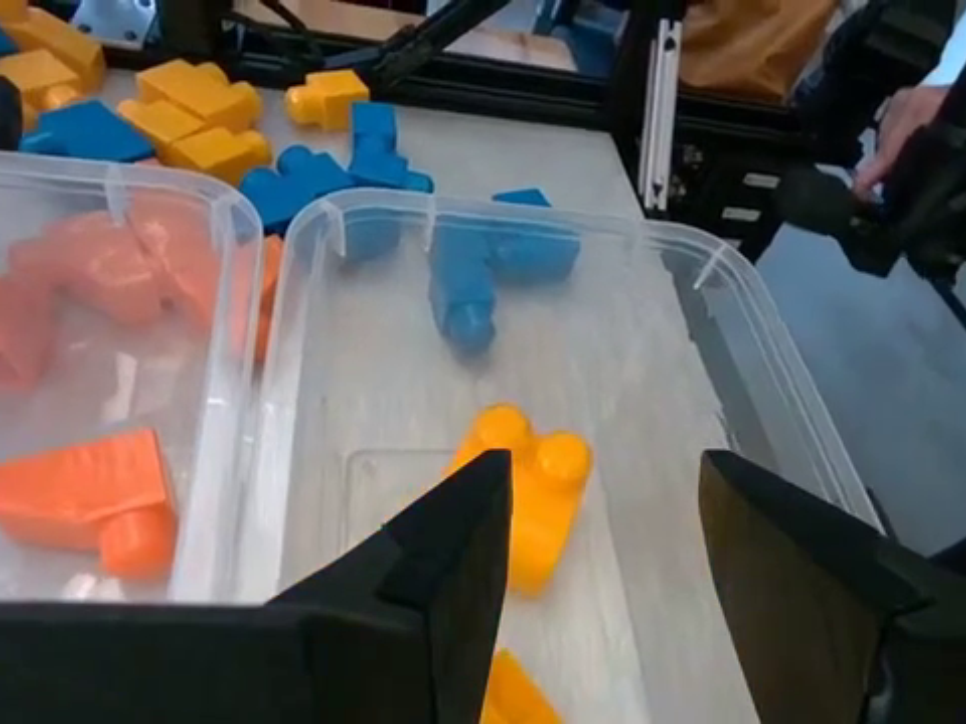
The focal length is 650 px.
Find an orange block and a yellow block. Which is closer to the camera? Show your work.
Orange block: at (75, 499), depth ~ 26.2 cm
Yellow block: at (316, 101), depth ~ 49.1 cm
Depths: 26.2 < 49.1
Answer: orange block
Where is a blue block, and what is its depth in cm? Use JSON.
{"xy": [81, 131], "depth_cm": 40.2}
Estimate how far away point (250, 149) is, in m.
0.44
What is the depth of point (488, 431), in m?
0.31
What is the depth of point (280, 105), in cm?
51.5
